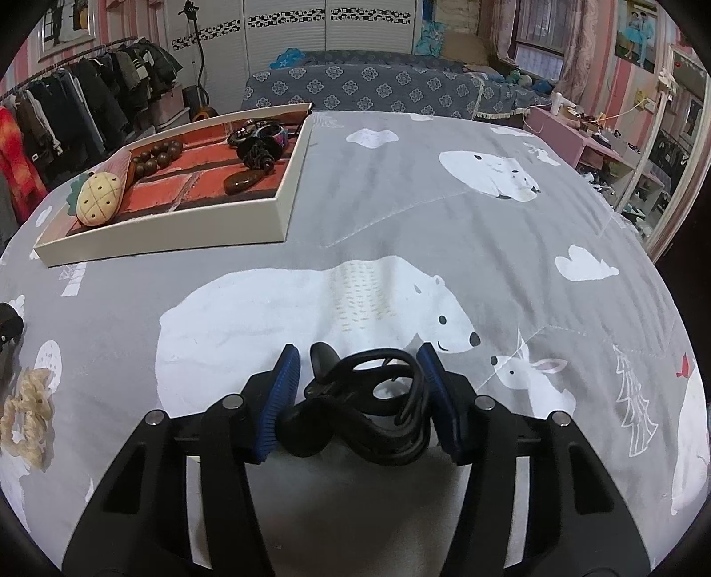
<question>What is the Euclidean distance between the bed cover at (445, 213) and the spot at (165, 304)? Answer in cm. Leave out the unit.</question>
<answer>20.4</answer>
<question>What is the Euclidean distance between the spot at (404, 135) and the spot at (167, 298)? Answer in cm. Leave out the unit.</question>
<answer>29.4</answer>
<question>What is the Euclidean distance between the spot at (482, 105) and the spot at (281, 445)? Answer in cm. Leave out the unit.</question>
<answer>175.7</answer>
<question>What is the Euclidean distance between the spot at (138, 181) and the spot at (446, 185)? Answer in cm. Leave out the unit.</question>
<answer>36.7</answer>
